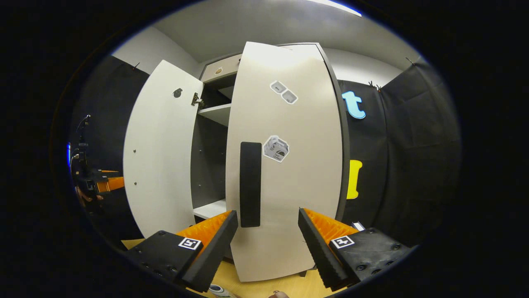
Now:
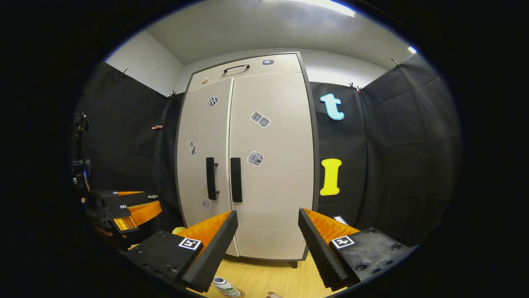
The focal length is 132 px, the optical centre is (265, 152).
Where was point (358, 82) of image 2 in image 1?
[376, 81]
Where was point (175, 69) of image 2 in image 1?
[189, 66]
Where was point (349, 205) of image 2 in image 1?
[367, 211]
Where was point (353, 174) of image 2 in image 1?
[374, 177]
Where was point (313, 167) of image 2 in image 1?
[341, 164]
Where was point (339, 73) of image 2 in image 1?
[357, 71]
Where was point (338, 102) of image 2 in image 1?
[358, 100]
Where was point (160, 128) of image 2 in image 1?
hidden
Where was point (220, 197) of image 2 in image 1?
[229, 196]
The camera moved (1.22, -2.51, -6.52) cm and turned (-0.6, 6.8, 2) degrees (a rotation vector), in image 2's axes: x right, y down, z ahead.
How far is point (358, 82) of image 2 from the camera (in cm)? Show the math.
Same point in image 1: (376, 81)
Lens distortion: too large to triangulate
Depth ≈ 108.9 cm
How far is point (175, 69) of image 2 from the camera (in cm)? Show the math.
Same point in image 1: (189, 66)
Lens distortion: too large to triangulate
Depth ≈ 121.7 cm
